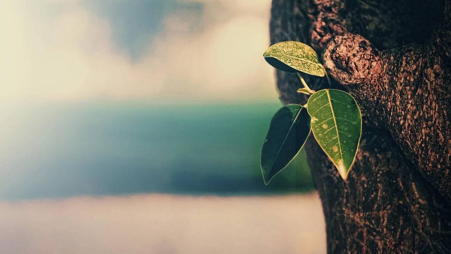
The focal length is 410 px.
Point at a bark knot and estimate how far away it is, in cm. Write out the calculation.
Location: (352, 59)
Opposite edges: (325, 50), (382, 69)
Size in pixels = √((382 − 325)² + (69 − 50)²) = 60 px
Physical size ≈ 5.0 cm
Distance = focal length × physical size / size in pixels = 410 × 5.0 / 60 = 34.2 cm
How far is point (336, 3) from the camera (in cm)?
36.6
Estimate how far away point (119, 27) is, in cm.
44.6
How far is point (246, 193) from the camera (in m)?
0.443
